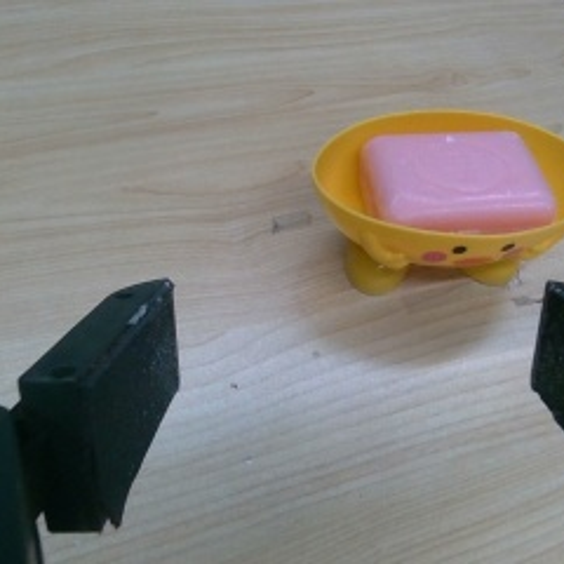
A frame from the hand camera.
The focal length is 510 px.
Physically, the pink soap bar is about 3 in in length.
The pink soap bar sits 8 in from the camera.
